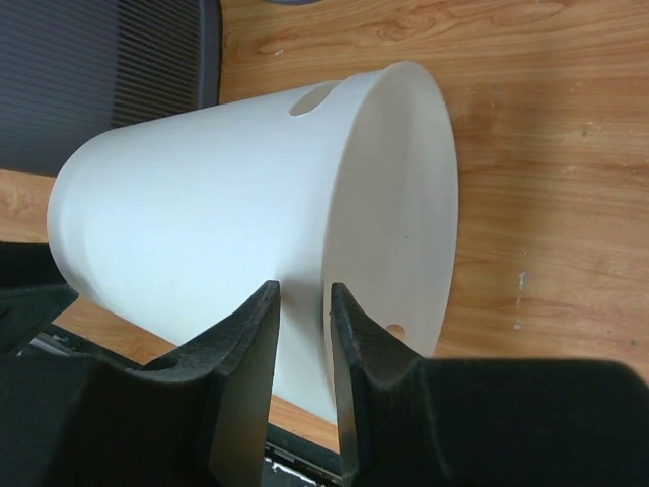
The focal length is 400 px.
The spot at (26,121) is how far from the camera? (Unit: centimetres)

Approximately 28.3 cm.

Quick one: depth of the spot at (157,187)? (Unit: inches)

About 7.5 in from the camera.

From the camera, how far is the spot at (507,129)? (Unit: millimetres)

Around 274 mm.

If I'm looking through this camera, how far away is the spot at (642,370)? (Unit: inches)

Its depth is about 9.4 in.

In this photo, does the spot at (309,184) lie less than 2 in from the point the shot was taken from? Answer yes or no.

no

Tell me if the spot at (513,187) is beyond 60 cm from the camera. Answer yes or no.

no

